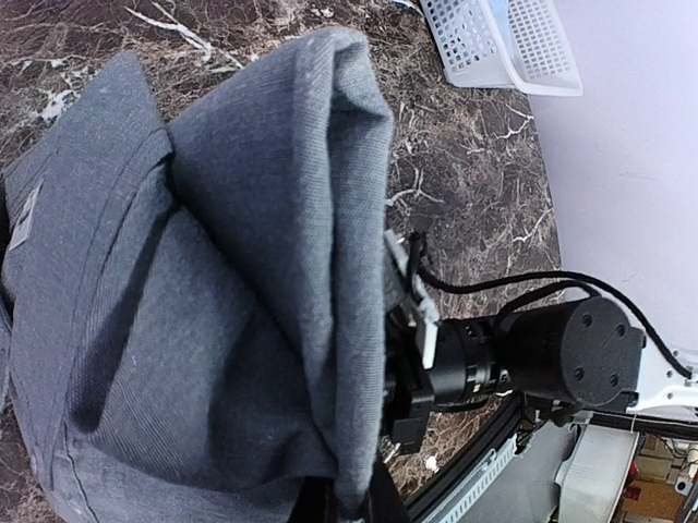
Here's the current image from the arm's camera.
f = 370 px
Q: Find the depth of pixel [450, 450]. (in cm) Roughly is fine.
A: Around 42cm.
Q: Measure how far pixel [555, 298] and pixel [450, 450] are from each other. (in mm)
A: Around 373mm.
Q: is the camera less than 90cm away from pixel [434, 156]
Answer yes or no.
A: Yes.
